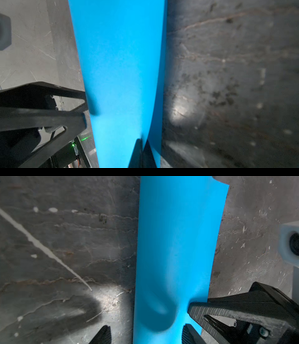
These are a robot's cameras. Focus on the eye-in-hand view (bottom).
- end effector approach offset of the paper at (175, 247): 20 mm
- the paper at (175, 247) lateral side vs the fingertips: right
